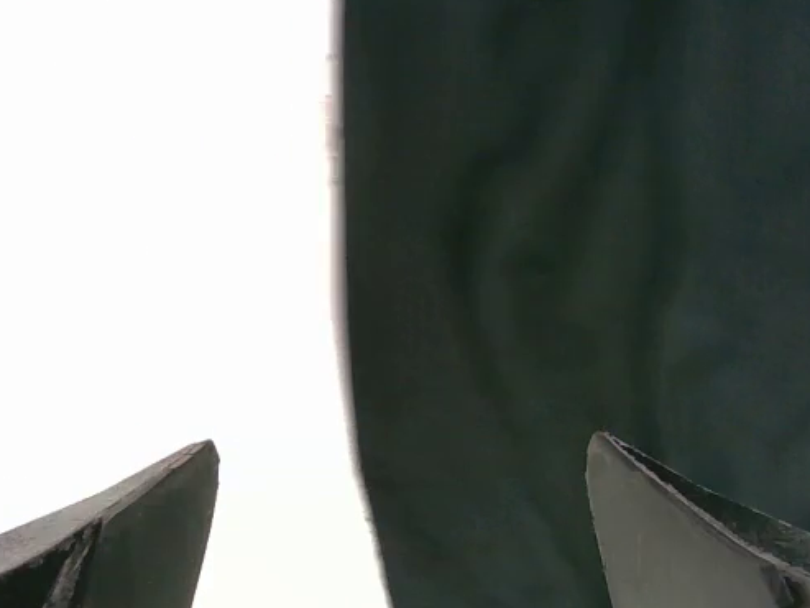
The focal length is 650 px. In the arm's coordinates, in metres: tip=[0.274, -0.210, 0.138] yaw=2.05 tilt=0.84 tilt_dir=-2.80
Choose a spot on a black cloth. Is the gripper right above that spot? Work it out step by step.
Black cloth: pixel (603, 171)
Spot straight below the gripper: (357, 403)
Offset right in the image ~ 0.106 m
Offset up in the image ~ 0.099 m
Image right, in the arm's axes = (cos(yaw), sin(yaw)) = (cos(2.05), sin(2.05)) = (-0.461, 0.887)
Image up, in the arm's axes = (-sin(yaw), cos(yaw)) = (-0.887, -0.461)
Move = offset right * image right + offset up * image up = 0.106 * (-0.461, 0.887) + 0.099 * (-0.887, -0.461) = (-0.137, 0.048) m
Target = tip + move = (0.274, -0.210) + (-0.137, 0.048) = (0.137, -0.162) m
Distance to move = sqrt((-0.137)**2 + 0.048**2) = 0.145 m
Lined up (within 0.02 m)? 0.145 >= 0.02, so no
